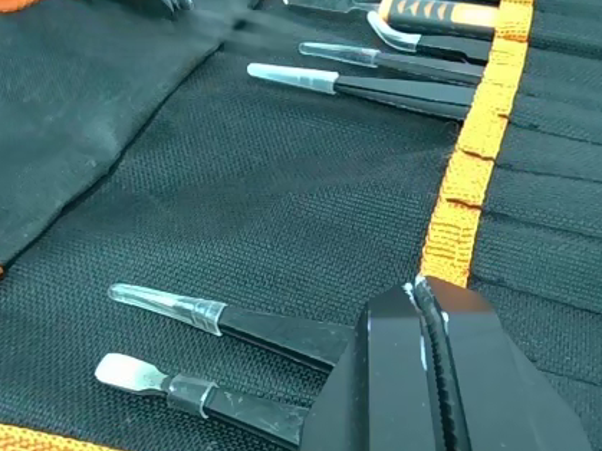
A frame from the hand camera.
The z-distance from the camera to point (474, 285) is 4.5 in.
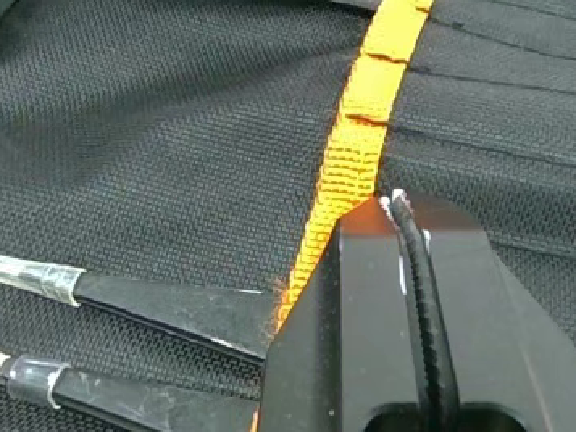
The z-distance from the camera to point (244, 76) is 5.1 in.
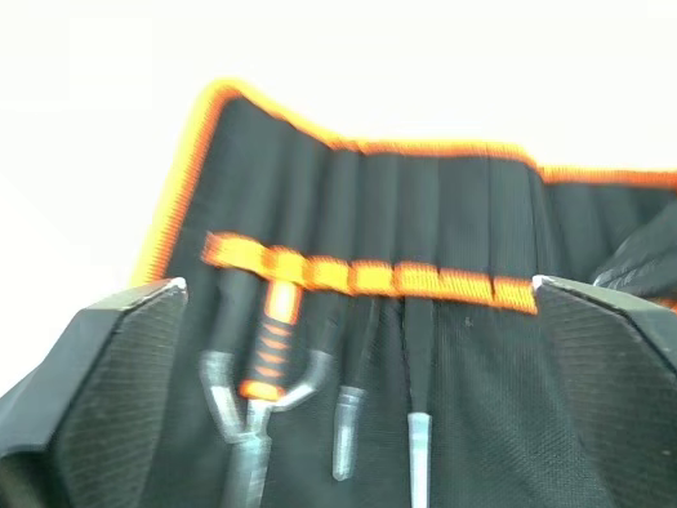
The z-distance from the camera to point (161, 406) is 4.0 in.
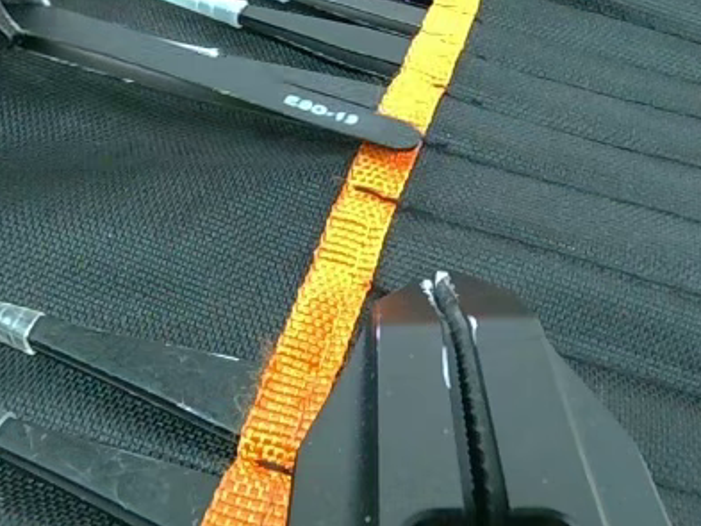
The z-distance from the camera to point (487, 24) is 6.2 in.
